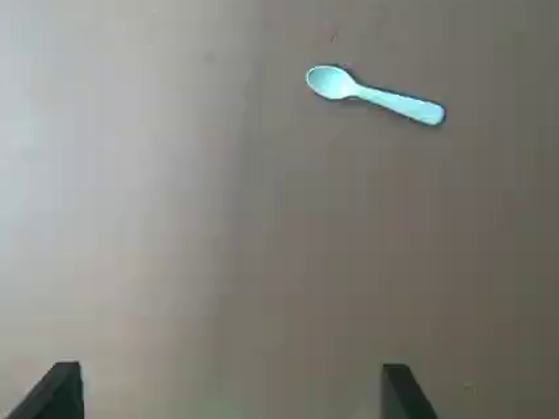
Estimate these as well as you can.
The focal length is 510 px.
Describe the move, relative to the hand, that would put the fingertips at the spoon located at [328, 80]. Reply in plain English.
77 mm right, 128 mm up and 417 mm forward, relative to the hand.
